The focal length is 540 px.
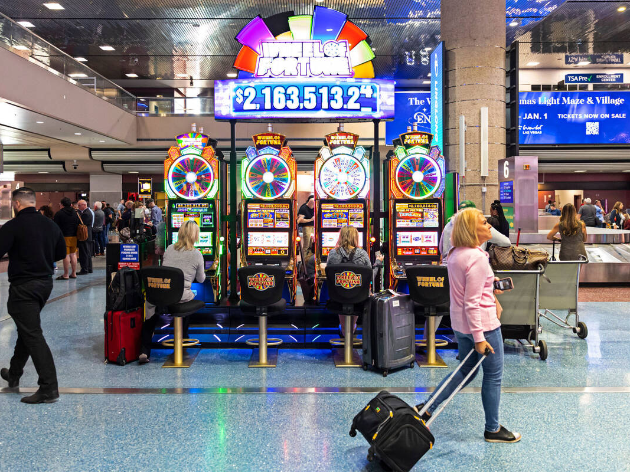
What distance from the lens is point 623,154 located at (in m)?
16.8

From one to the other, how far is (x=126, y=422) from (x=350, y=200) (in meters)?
3.46

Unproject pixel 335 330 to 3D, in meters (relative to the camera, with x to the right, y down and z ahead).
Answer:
(0.22, 0.99, 5.70)

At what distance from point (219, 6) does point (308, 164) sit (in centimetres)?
688

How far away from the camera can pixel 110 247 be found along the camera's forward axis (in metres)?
5.15

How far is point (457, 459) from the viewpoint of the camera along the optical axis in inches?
120

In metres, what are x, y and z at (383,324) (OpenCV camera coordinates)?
(0.58, 0.75, 4.63)

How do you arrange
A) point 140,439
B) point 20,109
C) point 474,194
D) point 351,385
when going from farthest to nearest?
point 20,109 → point 474,194 → point 351,385 → point 140,439

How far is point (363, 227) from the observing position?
6.14 m

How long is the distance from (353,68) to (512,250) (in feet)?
9.52

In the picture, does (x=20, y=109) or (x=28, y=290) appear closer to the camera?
(x=28, y=290)

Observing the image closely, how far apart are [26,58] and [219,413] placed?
9209 millimetres

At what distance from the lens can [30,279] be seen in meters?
3.86

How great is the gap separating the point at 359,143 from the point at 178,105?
5.75 metres

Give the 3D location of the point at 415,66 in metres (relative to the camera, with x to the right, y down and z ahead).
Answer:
(3.22, -5.45, 17.56)

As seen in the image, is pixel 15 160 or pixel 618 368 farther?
pixel 15 160

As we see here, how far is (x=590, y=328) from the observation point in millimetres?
6298

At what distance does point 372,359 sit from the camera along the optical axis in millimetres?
4737

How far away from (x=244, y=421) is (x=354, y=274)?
1.74 meters

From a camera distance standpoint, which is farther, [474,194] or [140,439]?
[474,194]

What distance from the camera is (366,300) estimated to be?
4.89 meters

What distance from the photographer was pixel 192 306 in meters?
4.89

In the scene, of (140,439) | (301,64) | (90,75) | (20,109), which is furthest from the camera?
(90,75)
